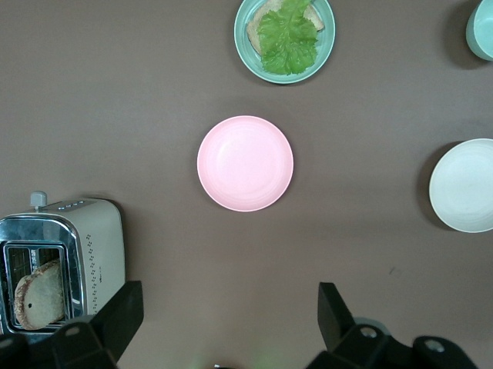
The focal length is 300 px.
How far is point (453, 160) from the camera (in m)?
0.61
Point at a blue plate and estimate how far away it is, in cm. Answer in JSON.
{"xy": [326, 38], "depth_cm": 59.4}
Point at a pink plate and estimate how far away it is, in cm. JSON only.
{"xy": [245, 154], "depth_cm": 63.6}
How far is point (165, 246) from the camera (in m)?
0.67
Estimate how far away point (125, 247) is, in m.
0.67
